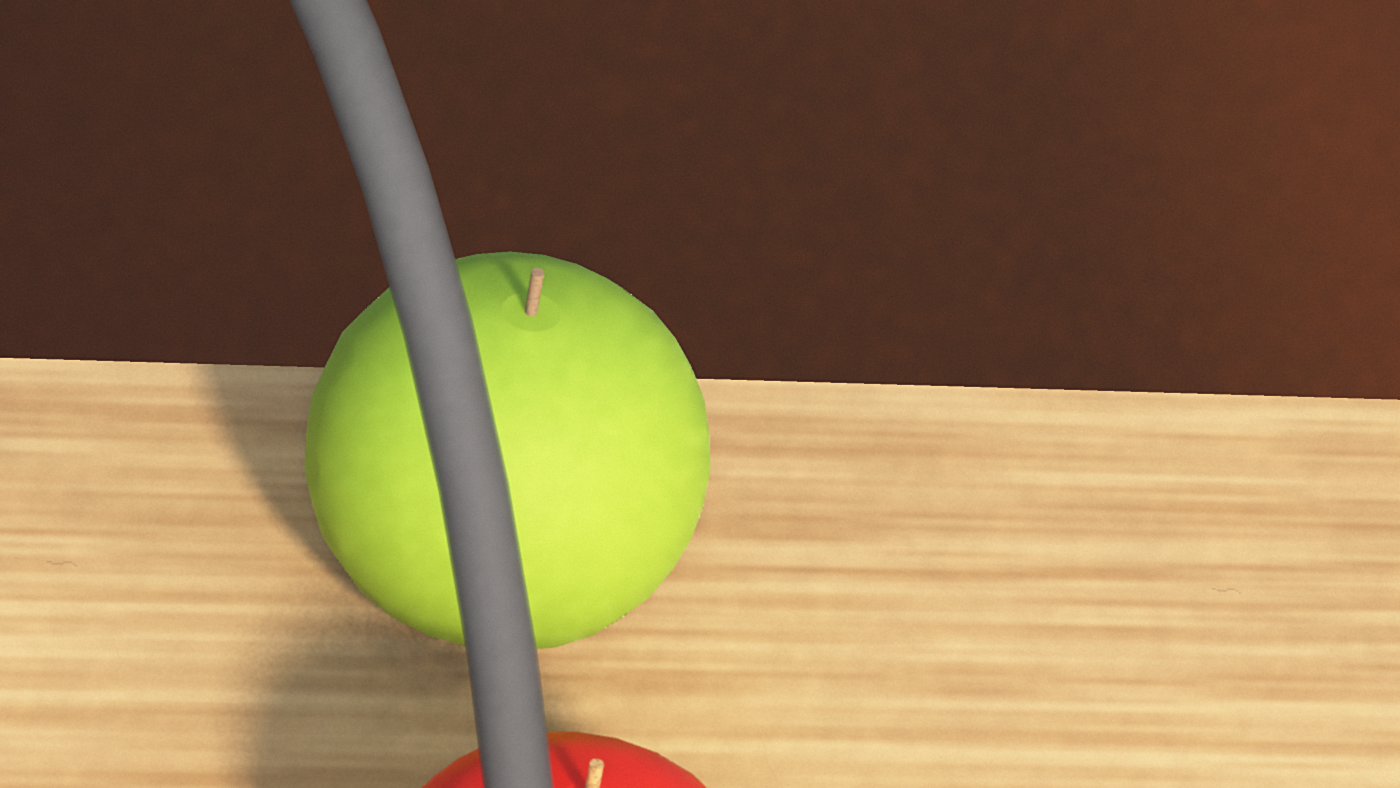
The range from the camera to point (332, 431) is 1.039m.
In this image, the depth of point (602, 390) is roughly 1.030m.
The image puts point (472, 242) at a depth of 2.335m.
